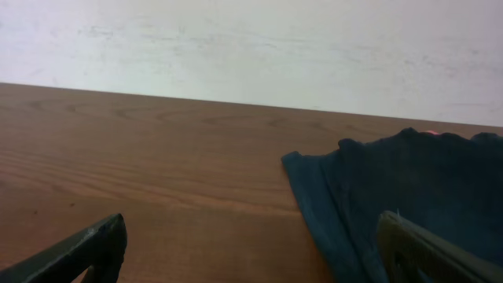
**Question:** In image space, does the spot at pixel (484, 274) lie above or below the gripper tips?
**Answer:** below

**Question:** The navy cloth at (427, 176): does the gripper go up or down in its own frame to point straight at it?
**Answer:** down

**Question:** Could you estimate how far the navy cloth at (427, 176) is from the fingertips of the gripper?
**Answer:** 0.375 metres

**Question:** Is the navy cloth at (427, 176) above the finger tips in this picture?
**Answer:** yes

